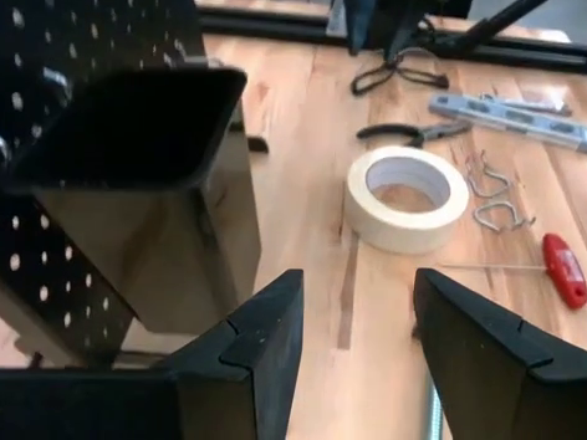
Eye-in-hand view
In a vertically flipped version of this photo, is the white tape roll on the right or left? right
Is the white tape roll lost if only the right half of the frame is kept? no
